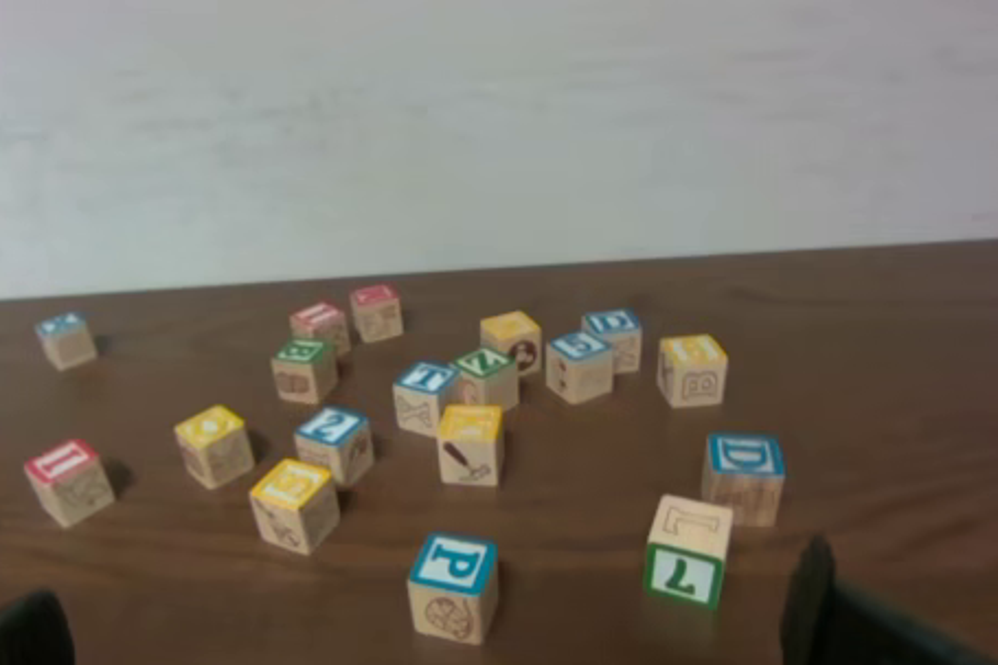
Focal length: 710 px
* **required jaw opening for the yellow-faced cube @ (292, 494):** 4.7 cm
